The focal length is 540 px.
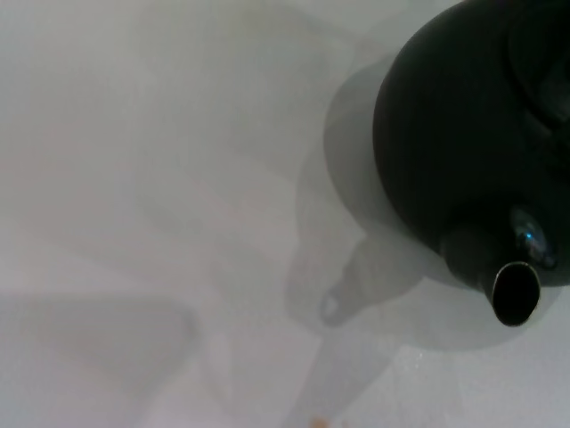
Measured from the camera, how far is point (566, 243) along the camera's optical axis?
18.3cm

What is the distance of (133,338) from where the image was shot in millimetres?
201

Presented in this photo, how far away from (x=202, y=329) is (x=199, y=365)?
13 millimetres

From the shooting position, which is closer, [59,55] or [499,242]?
[499,242]

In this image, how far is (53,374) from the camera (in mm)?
191

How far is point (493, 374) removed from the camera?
220 millimetres

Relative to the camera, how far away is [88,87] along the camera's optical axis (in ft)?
0.80

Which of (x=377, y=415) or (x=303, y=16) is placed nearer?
(x=377, y=415)

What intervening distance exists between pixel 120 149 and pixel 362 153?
10.9 centimetres

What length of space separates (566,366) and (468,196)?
3.71 inches

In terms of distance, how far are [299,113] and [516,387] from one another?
0.15 metres

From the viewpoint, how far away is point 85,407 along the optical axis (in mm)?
189

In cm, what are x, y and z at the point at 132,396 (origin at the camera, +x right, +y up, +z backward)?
(-5.2, -6.3, -19.3)

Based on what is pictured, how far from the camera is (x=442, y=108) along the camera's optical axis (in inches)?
7.77

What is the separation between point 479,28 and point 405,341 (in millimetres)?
122

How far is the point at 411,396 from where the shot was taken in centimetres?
21.0

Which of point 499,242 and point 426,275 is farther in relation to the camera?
point 426,275

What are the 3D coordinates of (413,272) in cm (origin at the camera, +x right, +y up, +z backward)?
(5.8, -2.4, -23.4)

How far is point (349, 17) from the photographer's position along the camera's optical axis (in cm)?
29.2

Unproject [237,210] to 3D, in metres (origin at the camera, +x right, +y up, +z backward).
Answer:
(-0.018, 0.002, -0.231)

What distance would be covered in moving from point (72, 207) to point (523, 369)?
19.4 cm
